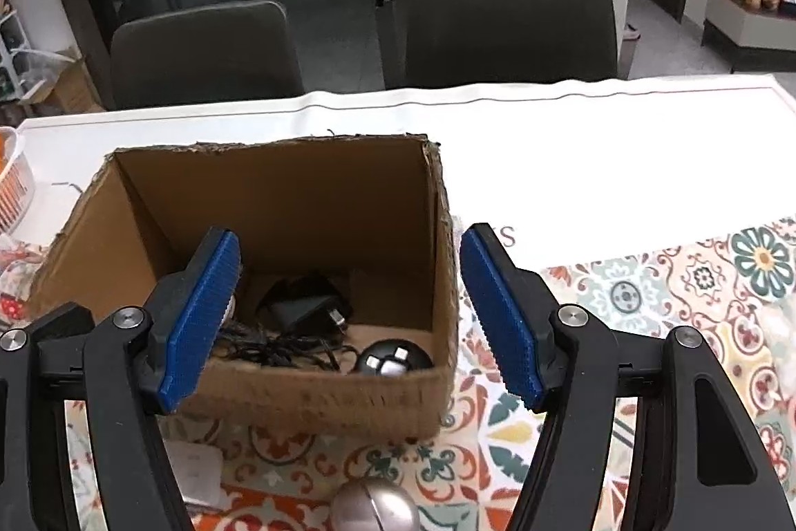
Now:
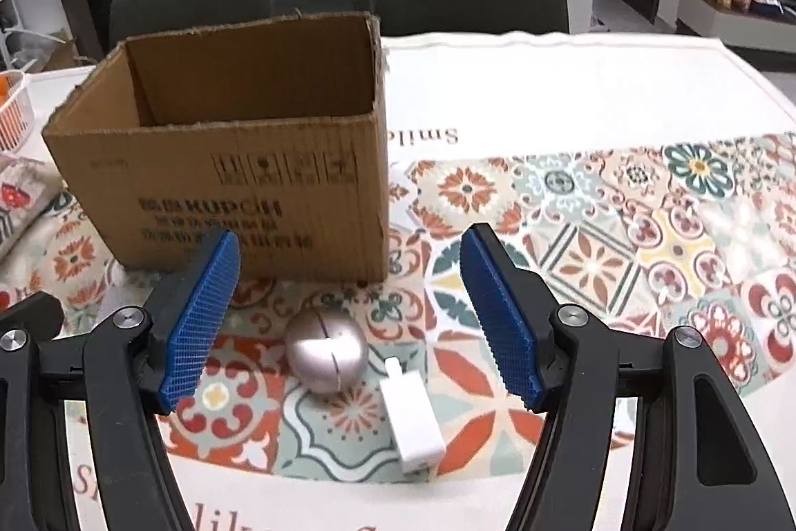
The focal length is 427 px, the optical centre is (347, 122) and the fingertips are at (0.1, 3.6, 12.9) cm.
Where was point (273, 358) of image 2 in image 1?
[318, 520]
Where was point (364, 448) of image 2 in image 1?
out of view
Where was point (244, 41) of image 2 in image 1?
[266, 159]
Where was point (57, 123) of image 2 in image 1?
[48, 270]
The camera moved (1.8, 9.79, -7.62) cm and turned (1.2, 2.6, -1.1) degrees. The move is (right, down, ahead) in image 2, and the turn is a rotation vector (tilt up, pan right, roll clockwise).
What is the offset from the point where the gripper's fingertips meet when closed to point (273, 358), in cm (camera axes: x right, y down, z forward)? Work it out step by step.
Same point in image 1: (318, 520)
Lens distortion: too large to triangulate
Depth by eye ~ 25.2 cm
Right of the camera ~ -5.0 cm
Down from the camera ~ 15.8 cm
Offset = (right, down, depth) - fingertips = (-5.0, 15.8, 25.2) - (0.1, 3.6, 12.9) = (-5.1, 12.2, 12.3) cm
Between the fingers? no
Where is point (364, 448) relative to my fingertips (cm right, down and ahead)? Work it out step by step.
Same point in image 1: out of view, so can't triangulate
Depth by eye ~ 19.7 cm
Right of the camera ~ 1.0 cm
Down from the camera ~ 19.1 cm
Offset = (right, down, depth) - fingertips = (1.0, 19.1, 19.7) - (0.1, 3.6, 12.9) = (0.9, 15.5, 6.8) cm
Between the fingers? no
